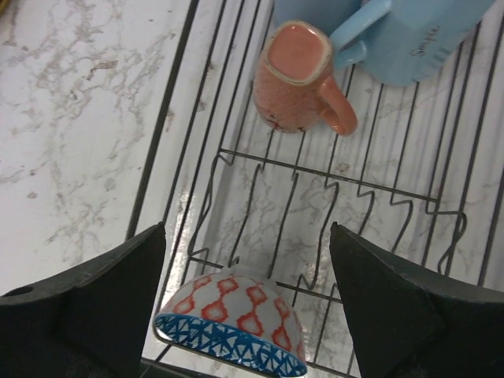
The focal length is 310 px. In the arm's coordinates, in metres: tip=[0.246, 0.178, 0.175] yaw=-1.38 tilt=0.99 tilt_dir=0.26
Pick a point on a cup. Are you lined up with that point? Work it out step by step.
Cup: pixel (296, 90)
Going straight down, the gripper lands at: (267, 229)
Gap right in the image ~ 0.029 m
Gap up in the image ~ 0.095 m
Image right, in the arm's axes = (cos(yaw), sin(yaw)) = (cos(-1.38), sin(-1.38)) = (0.190, -0.982)
Image up, in the arm's axes = (-sin(yaw), cos(yaw)) = (0.982, 0.190)
Move = gap right * image right + gap up * image up = 0.029 * (0.190, -0.982) + 0.095 * (0.982, 0.190) = (0.099, -0.010) m
Target = tip + move = (0.246, 0.178) + (0.099, -0.010) = (0.345, 0.168) m
Length of the move = sqrt(0.099**2 + (-0.010)**2) = 0.100 m
Lined up (within 0.02 m)? 0.100 >= 0.02, so no
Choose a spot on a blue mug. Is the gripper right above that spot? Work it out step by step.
Blue mug: pixel (406, 37)
Going straight down, the gripper lands at: (267, 229)
Gap right in the image ~ 0.109 m
Gap up in the image ~ 0.135 m
Image right, in the arm's axes = (cos(yaw), sin(yaw)) = (cos(-1.38), sin(-1.38)) = (0.190, -0.982)
Image up, in the arm's axes = (-sin(yaw), cos(yaw)) = (0.982, 0.190)
Move = gap right * image right + gap up * image up = 0.109 * (0.190, -0.982) + 0.135 * (0.982, 0.190) = (0.153, -0.081) m
Target = tip + move = (0.246, 0.178) + (0.153, -0.081) = (0.399, 0.097) m
Length of the move = sqrt(0.153**2 + (-0.081)**2) = 0.173 m
Lined up (within 0.02 m)? 0.173 >= 0.02, so no
